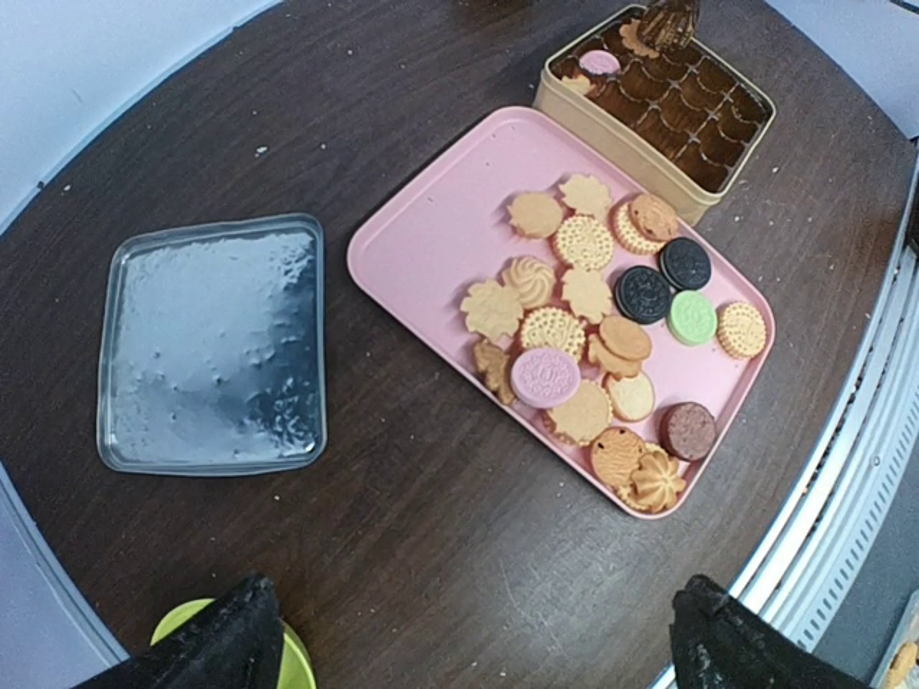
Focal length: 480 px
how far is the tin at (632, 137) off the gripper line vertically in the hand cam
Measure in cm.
10.7 cm up

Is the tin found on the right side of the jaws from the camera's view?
Yes

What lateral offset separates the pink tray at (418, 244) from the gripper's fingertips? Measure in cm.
4.4 cm left

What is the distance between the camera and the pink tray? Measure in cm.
35.0 cm

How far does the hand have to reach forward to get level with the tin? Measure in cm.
31.6 cm

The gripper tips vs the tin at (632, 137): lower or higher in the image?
Lower

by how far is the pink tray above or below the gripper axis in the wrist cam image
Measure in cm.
2.1 cm up

